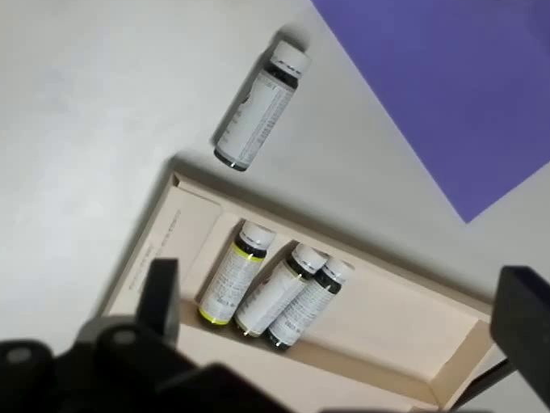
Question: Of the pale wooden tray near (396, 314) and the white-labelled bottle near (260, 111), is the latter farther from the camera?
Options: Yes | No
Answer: No

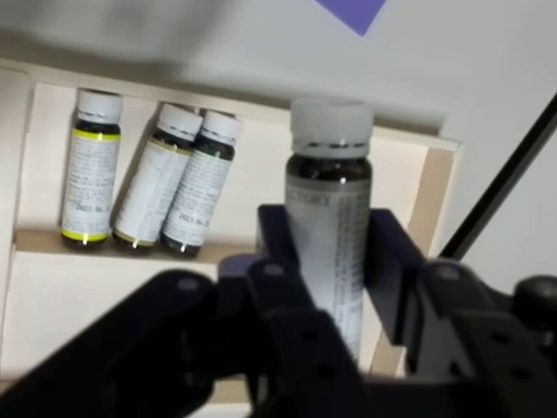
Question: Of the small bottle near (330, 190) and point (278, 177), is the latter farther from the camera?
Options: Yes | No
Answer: Yes

